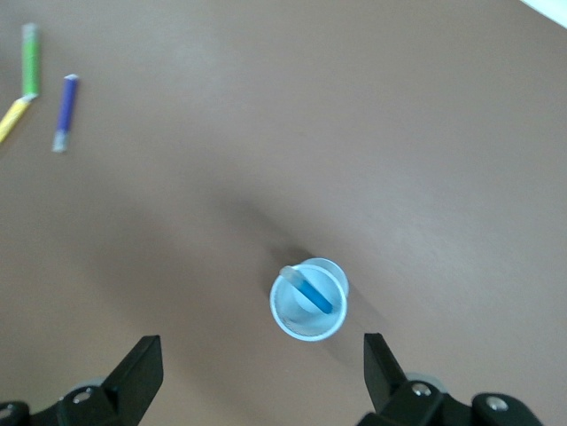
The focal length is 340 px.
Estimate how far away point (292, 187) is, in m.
0.508
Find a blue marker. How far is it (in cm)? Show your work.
Pixel: (72, 80)
Opposite edges: (59, 152), (71, 75)
Span in pixels = sqrt((71 - 59)^2 + (152 - 75)^2) = 78 px
Physical span ≈ 13.6 cm
Depth = focal length * physical span / span in pixels = 340 * 13.6 / 78 = 59.3 cm
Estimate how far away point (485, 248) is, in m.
0.447
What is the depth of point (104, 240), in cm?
57.7
